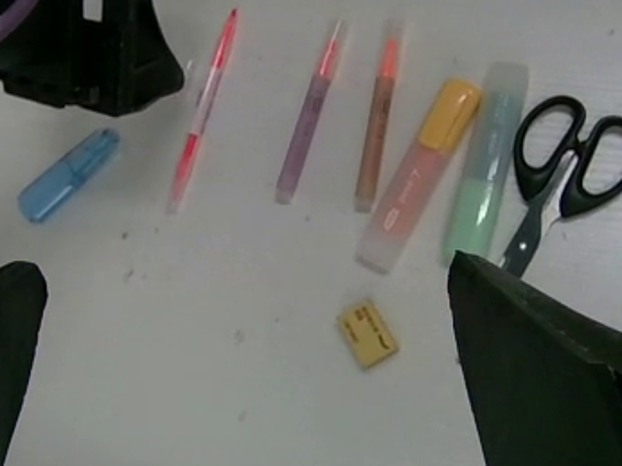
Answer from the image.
**Question:** lateral offset of the green highlighter near (507, 78) from the gripper fingers? Report lengths in cm. A rough figure will do. Spell it out.
**Answer:** Right: fourteen centimetres

**Question:** For alignment with the small tan eraser cube near (364, 328), what lateral step should the arm take? Report lengths in cm. A rough figure will do. Spell it out.
**Answer:** Right: six centimetres

**Question:** Left or right of the gripper: the orange highlighter near (412, 186)?
**Answer:** Right

**Question:** How far forward must the end effector still travel before its fingertips draw level with the green highlighter near (507, 78)? Report lengths in cm. A rough figure will do. Spell it out.
**Answer:** Twenty-two centimetres

**Question:** Along the gripper's pointing direction, would the orange highlighter near (412, 186) lie beyond a 30 centimetres advance? (yes/no)
**Answer:** No

**Question:** How far forward must the end effector still travel before its fingertips draw level with the small tan eraser cube near (364, 328)? Report lengths in cm. A rough figure will do. Spell it out.
**Answer:** Eleven centimetres

